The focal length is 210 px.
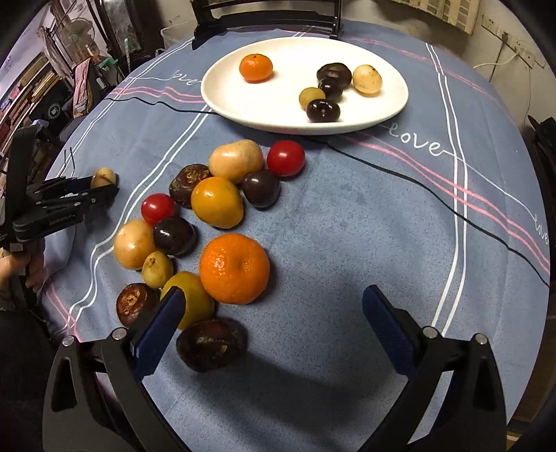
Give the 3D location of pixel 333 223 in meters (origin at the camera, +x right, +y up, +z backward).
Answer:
(0.044, 0.003, -0.160)

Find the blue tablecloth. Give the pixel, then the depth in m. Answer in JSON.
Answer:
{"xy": [347, 226], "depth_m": 0.158}

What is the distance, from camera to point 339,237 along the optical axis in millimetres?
155

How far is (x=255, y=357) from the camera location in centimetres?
12.7

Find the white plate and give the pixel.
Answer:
[243, 111]

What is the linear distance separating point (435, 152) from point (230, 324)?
9.88 inches

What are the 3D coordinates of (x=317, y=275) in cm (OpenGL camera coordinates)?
(2.9, -3.4, -14.5)

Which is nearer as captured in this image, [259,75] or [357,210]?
[357,210]

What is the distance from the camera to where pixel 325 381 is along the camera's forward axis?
115 millimetres

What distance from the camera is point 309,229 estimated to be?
16.0cm

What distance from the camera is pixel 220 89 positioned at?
0.226m

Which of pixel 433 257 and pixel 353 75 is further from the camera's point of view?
pixel 353 75

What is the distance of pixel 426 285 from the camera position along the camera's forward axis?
12.9cm

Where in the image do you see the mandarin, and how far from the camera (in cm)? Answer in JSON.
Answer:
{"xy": [234, 268], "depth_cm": 12.0}

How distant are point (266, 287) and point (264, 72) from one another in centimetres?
25.5

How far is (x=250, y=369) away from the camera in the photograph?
12.4cm

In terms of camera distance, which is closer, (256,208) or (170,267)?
(170,267)

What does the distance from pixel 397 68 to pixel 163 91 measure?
0.395 m

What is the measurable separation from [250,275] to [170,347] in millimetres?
93

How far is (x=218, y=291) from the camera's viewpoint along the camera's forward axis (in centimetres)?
12.0
